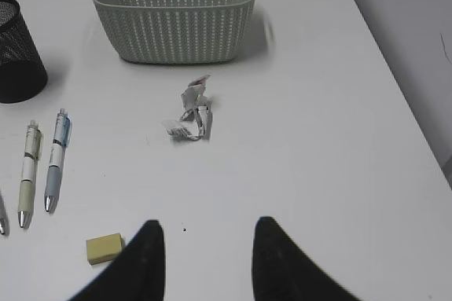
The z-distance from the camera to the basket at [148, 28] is 0.478 m.
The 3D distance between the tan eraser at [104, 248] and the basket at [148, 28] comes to 0.277 m.
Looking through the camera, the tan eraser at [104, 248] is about 0.354 m away.
